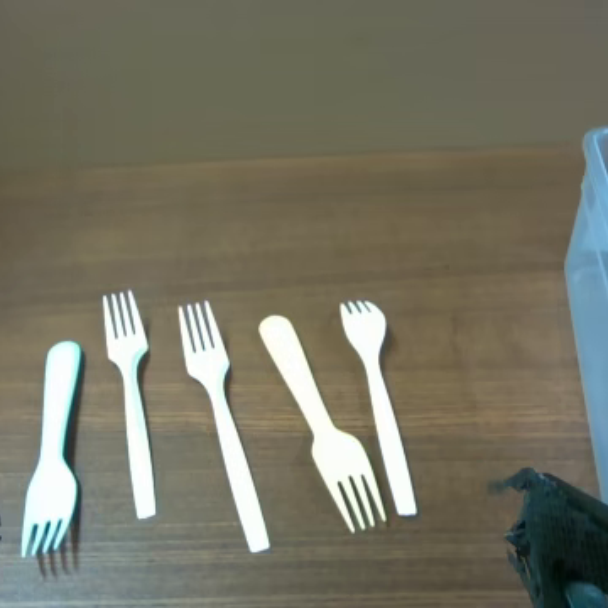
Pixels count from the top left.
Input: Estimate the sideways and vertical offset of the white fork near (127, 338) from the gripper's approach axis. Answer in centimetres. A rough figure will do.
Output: left by 9, then down by 11
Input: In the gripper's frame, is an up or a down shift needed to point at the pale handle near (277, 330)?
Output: down
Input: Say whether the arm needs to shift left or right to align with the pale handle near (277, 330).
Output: right
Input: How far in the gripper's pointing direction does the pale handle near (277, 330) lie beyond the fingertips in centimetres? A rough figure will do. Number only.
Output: 26
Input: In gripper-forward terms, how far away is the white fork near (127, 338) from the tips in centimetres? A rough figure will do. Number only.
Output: 26
